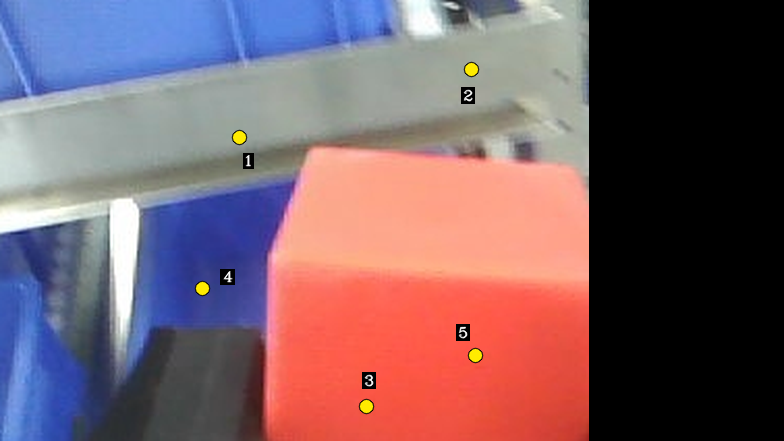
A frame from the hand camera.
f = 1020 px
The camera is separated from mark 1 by 69 centimeters.
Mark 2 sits 66 centimeters from the camera.
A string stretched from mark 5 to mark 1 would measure 60 centimeters.
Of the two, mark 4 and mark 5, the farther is mark 4.
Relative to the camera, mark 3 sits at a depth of 10 centimeters.
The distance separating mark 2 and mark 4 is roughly 52 centimeters.
